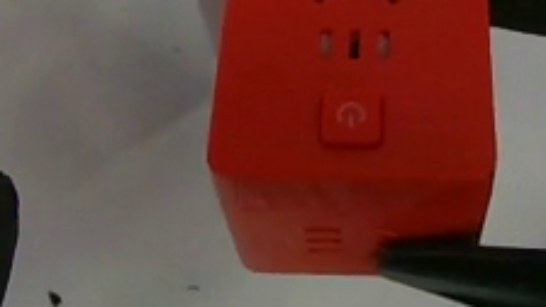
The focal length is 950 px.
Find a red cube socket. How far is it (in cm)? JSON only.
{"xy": [352, 130], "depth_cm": 19.1}
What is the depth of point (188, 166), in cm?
30.3
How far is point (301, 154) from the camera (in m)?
0.19
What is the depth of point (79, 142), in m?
0.27
